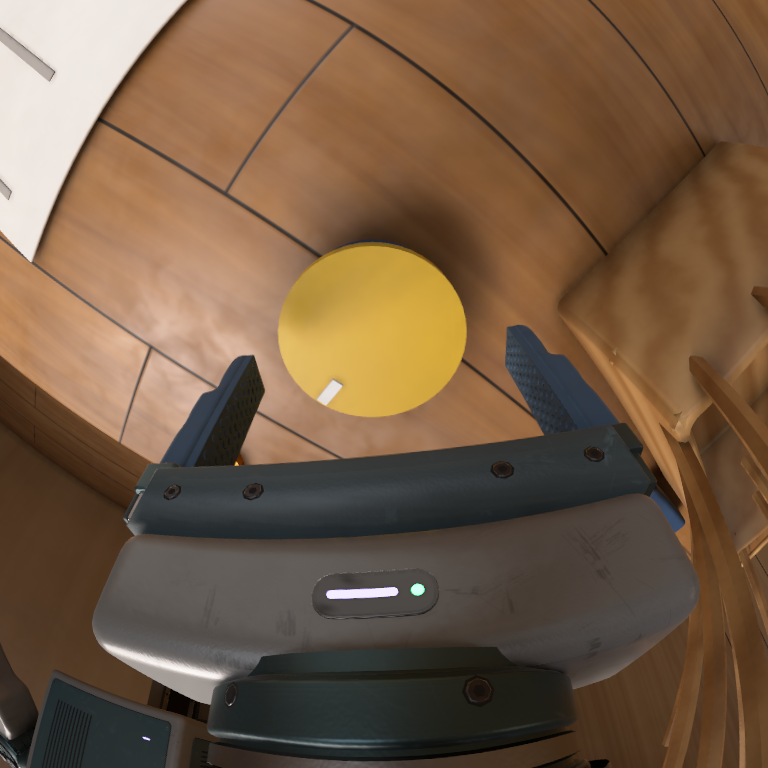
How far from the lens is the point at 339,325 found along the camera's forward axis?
187 mm

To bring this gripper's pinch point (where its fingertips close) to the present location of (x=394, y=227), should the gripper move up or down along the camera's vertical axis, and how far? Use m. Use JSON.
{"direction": "up", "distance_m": 0.077}

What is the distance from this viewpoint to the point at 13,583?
0.817 metres

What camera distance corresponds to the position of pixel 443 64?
148mm

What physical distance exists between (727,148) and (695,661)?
1.005 ft

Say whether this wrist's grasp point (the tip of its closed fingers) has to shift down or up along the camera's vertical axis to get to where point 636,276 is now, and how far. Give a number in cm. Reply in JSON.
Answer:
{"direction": "up", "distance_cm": 5.0}

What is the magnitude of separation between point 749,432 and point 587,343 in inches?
5.21

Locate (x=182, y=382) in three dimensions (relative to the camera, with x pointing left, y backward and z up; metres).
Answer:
(0.146, -0.247, 0.001)

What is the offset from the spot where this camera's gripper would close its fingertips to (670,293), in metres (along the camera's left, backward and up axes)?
(-0.146, 0.015, 0.035)

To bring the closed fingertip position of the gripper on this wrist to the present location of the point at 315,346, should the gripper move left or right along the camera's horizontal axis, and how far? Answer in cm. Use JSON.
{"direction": "left", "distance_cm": 3.4}

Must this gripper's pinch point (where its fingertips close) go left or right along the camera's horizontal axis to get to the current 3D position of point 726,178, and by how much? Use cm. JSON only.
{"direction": "right", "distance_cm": 21.2}

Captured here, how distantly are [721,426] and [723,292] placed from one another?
27.7 cm

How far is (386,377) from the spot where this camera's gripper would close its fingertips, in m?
0.042

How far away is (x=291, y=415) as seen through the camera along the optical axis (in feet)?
0.871

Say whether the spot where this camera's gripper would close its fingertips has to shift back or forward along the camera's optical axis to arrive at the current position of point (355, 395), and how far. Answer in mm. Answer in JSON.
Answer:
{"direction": "forward", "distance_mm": 46}

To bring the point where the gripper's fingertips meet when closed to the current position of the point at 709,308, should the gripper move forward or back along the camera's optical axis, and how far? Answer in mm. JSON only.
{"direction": "back", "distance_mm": 39}

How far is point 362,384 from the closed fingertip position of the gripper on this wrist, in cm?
4.5

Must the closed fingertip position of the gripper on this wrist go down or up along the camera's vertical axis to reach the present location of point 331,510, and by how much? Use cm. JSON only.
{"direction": "down", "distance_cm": 3.4}

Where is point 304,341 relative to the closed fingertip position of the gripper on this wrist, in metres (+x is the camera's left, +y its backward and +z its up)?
(0.040, -0.027, 0.011)

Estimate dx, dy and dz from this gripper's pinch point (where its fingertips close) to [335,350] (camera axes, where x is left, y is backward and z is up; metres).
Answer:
(0.024, -0.031, 0.006)
